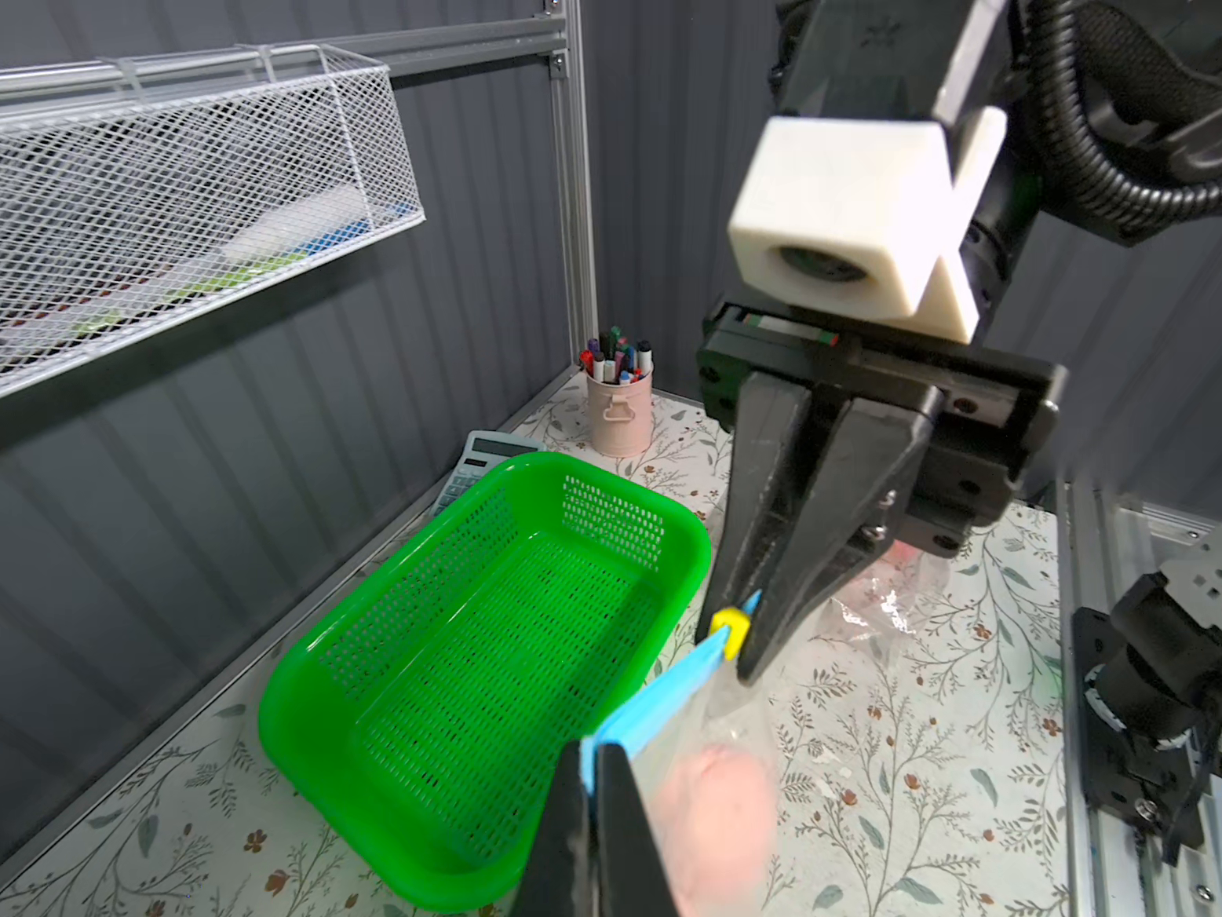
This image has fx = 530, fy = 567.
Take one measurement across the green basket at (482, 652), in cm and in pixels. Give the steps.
Actual span ≈ 37.3 cm
Edge pixels: (352, 845), (592, 466)
Apparent span = √((592 - 352)² + (845 - 466)²) = 449 px
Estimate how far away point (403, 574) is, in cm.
50.5
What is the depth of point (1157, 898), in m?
0.385
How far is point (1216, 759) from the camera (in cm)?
40.6
